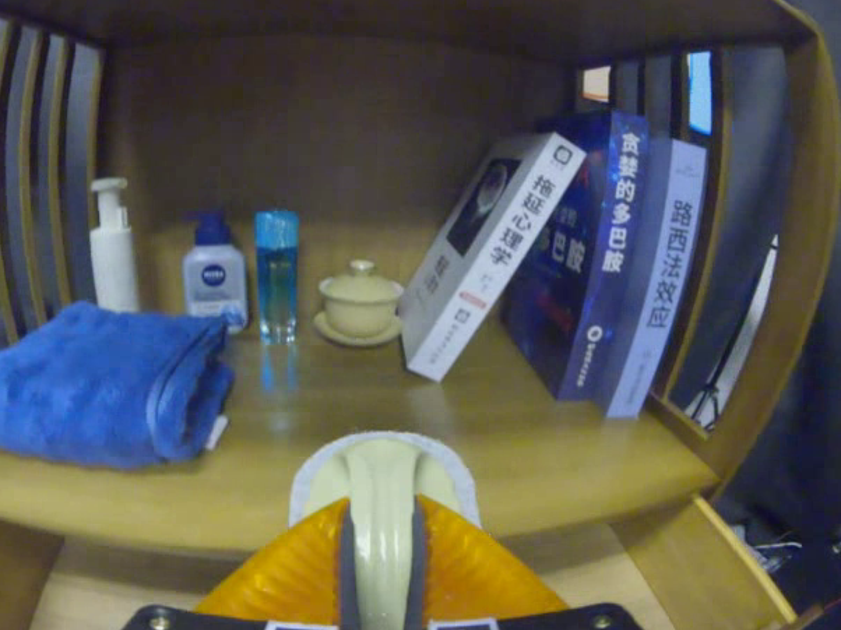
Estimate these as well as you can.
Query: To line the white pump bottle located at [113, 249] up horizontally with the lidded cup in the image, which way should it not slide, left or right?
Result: Left.
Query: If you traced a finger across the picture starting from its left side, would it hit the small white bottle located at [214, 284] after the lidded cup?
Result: No.
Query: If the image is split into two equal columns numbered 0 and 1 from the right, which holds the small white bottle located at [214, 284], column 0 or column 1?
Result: Column 1.
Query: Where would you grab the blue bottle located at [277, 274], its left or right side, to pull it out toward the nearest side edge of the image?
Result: Left.
